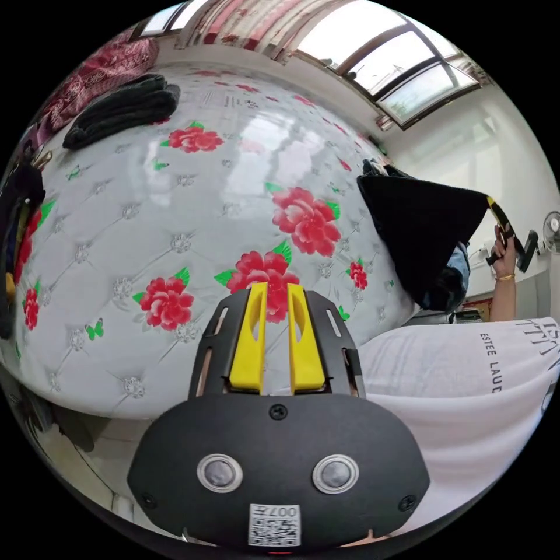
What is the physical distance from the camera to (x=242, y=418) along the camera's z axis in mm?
44

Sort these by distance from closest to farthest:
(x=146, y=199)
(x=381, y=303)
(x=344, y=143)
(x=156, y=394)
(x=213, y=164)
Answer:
(x=156, y=394) → (x=146, y=199) → (x=213, y=164) → (x=381, y=303) → (x=344, y=143)

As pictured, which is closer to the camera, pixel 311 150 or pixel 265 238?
pixel 265 238

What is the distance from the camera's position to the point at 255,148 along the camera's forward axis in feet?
1.495

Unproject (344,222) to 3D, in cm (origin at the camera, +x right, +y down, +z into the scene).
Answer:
(23.2, -23.5, 56.3)

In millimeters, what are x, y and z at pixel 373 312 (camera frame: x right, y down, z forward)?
(318, 96, 521)

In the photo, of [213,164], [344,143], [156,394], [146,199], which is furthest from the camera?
[344,143]

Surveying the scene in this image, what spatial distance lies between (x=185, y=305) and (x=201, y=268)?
79 mm

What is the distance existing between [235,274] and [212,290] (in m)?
0.057

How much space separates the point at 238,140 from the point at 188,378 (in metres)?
0.708

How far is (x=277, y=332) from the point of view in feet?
1.130

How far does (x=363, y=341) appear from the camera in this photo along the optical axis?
46.4 cm

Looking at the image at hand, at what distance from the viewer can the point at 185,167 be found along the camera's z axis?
0.326 m

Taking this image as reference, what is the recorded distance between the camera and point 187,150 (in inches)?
13.29

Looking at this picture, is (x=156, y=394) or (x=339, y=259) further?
(x=339, y=259)

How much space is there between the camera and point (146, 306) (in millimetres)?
238

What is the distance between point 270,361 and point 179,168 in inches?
20.81

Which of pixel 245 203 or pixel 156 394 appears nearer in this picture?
pixel 156 394

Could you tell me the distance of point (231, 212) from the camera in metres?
0.358

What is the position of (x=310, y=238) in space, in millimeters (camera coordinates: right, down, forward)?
(80, -133, 452)

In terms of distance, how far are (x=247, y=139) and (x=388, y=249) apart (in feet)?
2.580

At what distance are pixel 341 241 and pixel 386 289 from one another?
0.978 ft

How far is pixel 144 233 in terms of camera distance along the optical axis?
0.848 feet
